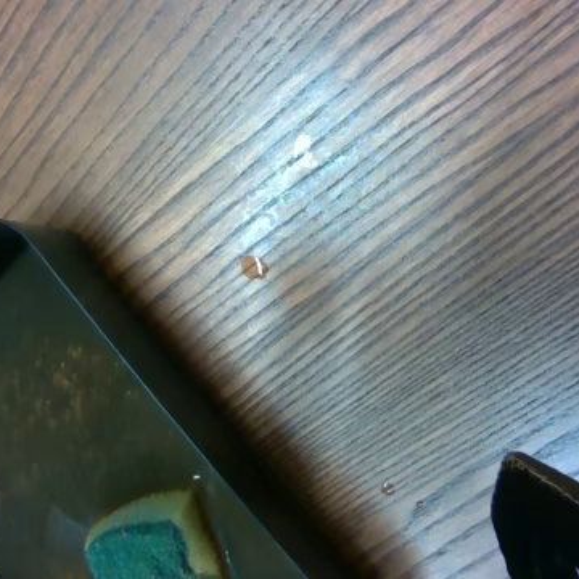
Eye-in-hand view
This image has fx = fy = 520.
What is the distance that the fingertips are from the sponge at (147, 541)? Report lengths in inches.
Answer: 6.0
